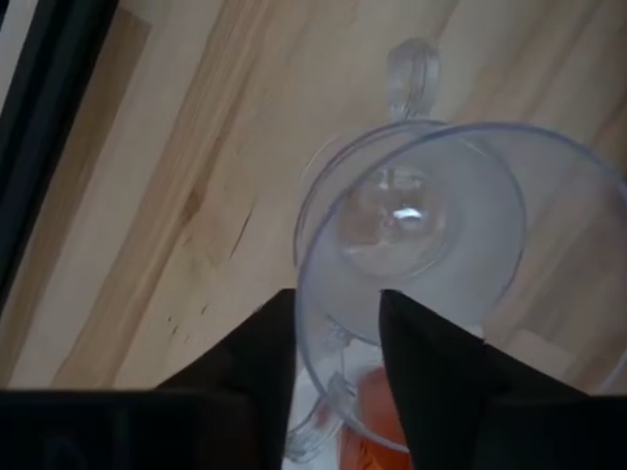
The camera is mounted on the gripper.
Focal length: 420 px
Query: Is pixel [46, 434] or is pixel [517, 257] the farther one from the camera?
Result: pixel [517, 257]
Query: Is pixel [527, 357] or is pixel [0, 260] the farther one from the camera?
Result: pixel [527, 357]
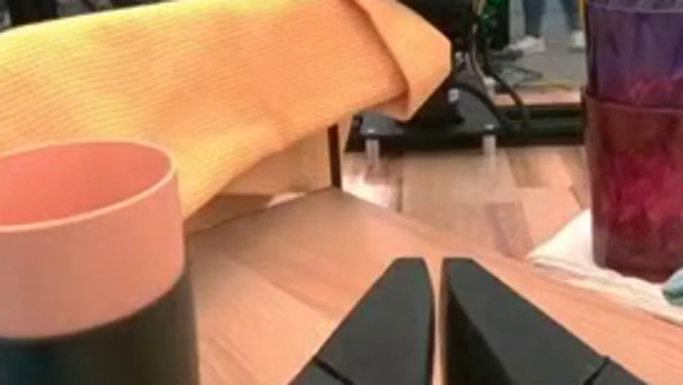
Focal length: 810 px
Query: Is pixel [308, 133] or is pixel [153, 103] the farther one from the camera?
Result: pixel [308, 133]
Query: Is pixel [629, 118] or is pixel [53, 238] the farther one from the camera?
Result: pixel [629, 118]
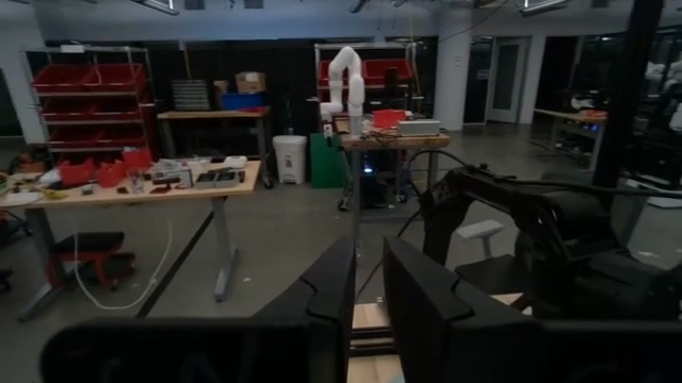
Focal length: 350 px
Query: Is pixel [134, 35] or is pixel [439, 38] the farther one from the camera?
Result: pixel [439, 38]
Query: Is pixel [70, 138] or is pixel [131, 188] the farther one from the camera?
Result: pixel [70, 138]
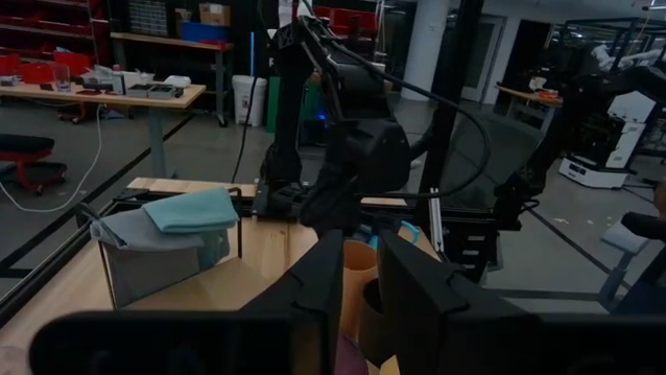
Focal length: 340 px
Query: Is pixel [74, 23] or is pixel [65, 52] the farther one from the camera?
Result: pixel [74, 23]
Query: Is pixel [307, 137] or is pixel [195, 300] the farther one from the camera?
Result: pixel [307, 137]
